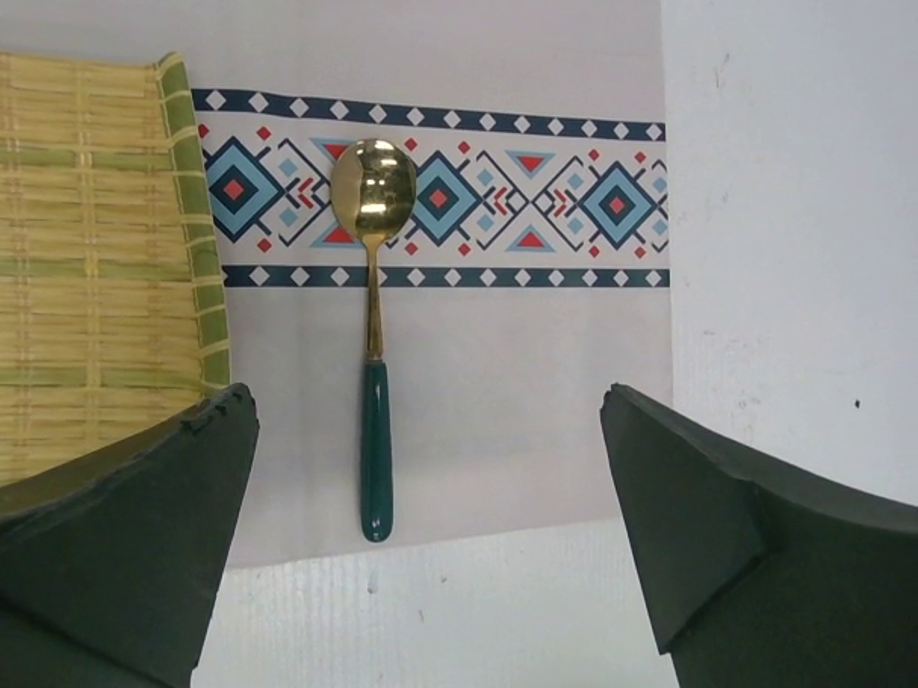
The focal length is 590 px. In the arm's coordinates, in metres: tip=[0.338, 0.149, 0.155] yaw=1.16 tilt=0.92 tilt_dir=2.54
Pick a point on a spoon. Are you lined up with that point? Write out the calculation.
Spoon: pixel (375, 177)
Spot straight below the gripper: (368, 370)
Gap right in the picture ≈ 0.000 m
Gap up in the picture ≈ 0.084 m
Picture right, in the arm's axes = (cos(yaw), sin(yaw)) = (cos(1.16), sin(1.16)) = (0.399, 0.917)
Picture up, in the arm's axes = (-sin(yaw), cos(yaw)) = (-0.917, 0.399)
Move = gap right * picture right + gap up * picture up = 0.000 * (0.399, 0.917) + 0.084 * (-0.917, 0.399) = (-0.077, 0.034) m
New position = tip + move = (0.338, 0.149) + (-0.077, 0.034) = (0.261, 0.183) m
Length of the move = sqrt((-0.077)^2 + 0.034^2) = 0.084 m
Lined up (within 0.02 m)? 0.084 >= 0.02, so no
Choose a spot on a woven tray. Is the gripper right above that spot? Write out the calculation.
Woven tray: pixel (89, 331)
Spot straight below the gripper: (368, 370)
Gap right in the picture ≈ -0.118 m
Gap up in the picture ≈ 0.017 m
Picture right, in the arm's axes = (cos(yaw), sin(yaw)) = (cos(1.16), sin(1.16)) = (0.399, 0.917)
Picture up, in the arm's axes = (-sin(yaw), cos(yaw)) = (-0.917, 0.399)
Move = gap right * picture right + gap up * picture up = -0.118 * (0.399, 0.917) + 0.017 * (-0.917, 0.399) = (-0.063, -0.101) m
New position = tip + move = (0.338, 0.149) + (-0.063, -0.101) = (0.275, 0.048) m
Length of the move = sqrt((-0.063)^2 + (-0.101)^2) = 0.119 m
Lined up (within 0.02 m)? 0.119 >= 0.02, so no
